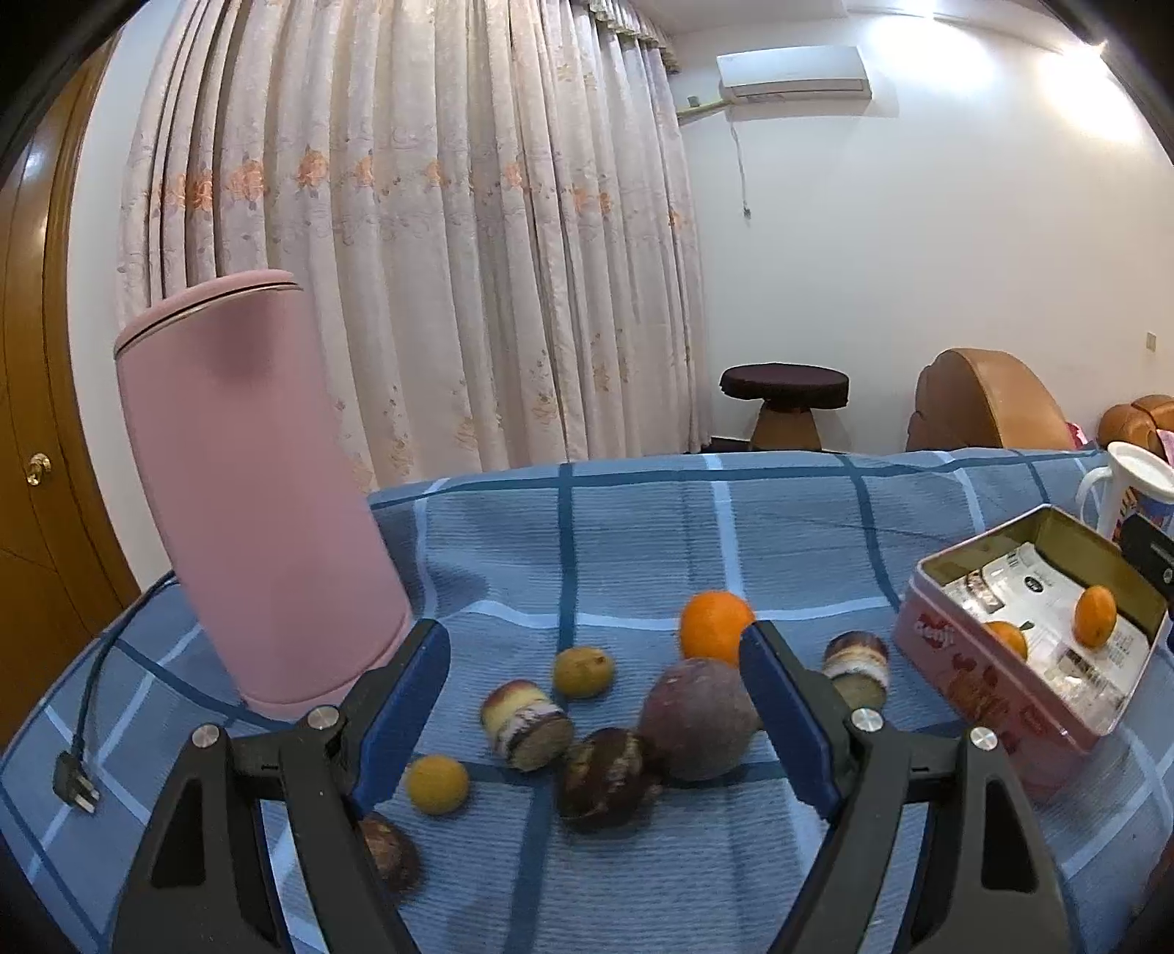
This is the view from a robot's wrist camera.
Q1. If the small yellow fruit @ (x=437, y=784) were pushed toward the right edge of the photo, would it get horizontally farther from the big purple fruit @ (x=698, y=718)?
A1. no

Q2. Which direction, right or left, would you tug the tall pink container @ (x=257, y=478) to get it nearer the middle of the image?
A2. right

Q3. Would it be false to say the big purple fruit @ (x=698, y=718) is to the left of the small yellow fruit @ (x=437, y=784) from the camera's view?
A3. yes

